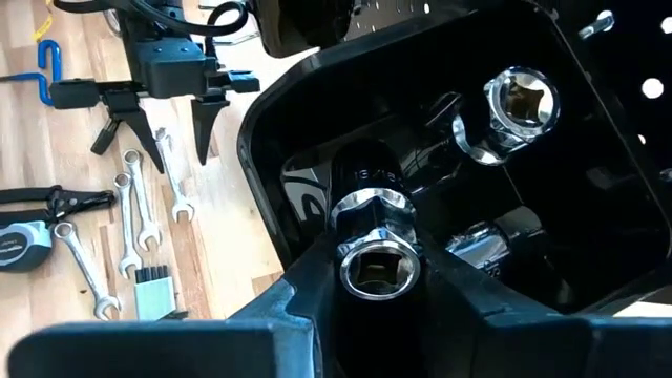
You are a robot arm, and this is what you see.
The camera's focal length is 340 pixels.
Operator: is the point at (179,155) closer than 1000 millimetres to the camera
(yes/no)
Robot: yes
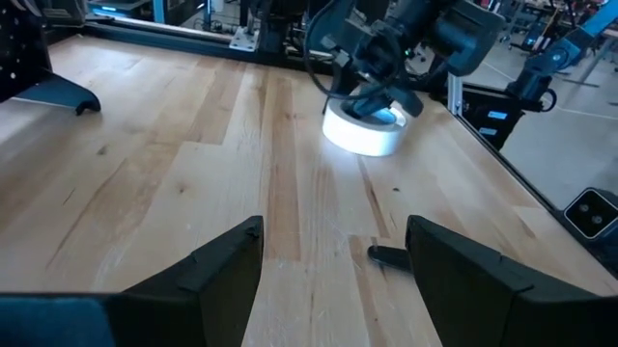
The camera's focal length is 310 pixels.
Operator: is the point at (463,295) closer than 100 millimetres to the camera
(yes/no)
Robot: yes
